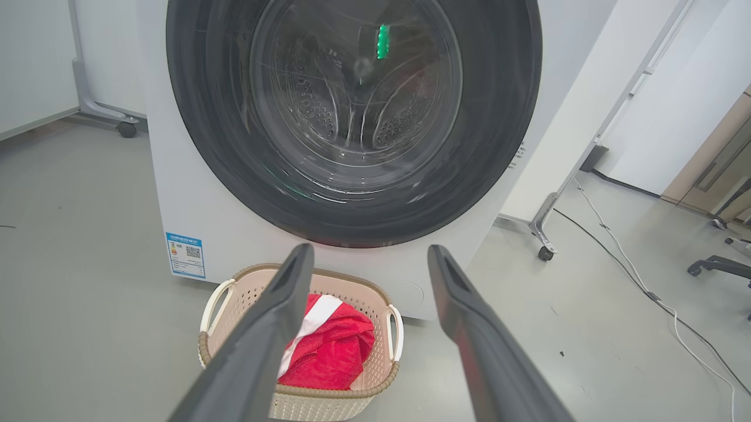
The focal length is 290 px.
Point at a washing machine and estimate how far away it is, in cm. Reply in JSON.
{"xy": [193, 211], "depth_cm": 50.2}
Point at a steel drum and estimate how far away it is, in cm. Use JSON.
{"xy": [352, 111], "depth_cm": 44.8}
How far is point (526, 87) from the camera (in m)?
0.36
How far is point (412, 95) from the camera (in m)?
0.42
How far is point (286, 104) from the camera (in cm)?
42.8
